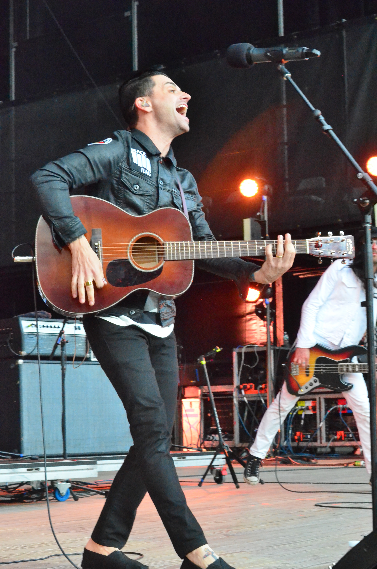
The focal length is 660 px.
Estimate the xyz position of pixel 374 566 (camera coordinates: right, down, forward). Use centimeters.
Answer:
(51, 77, 181)

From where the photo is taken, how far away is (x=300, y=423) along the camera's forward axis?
879 centimetres

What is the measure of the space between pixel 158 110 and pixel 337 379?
304 cm

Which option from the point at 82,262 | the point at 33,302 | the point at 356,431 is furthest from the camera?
the point at 33,302

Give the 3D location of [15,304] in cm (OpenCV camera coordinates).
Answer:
(-276, 32, 1051)

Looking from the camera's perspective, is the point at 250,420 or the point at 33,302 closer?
the point at 250,420

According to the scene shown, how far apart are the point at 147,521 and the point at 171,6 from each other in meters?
7.22

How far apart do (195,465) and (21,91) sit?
6.46 m

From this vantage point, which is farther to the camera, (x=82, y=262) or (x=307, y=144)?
(x=307, y=144)

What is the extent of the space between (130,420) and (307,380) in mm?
3420

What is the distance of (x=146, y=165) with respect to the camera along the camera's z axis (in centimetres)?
236

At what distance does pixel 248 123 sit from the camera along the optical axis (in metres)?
7.98

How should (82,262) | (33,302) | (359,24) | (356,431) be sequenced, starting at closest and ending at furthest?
(82,262), (359,24), (356,431), (33,302)

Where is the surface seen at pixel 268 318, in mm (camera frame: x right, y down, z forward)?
(1003, 427, 8227)

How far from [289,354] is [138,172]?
11.1 feet

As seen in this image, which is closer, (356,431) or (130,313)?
(130,313)

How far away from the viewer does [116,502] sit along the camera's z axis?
2.20 m

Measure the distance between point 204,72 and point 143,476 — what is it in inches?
278

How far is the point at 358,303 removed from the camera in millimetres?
4887

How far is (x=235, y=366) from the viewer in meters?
9.10

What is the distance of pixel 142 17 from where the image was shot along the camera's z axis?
903 cm

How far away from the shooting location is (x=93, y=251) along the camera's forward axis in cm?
221

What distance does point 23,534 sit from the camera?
3.16 metres
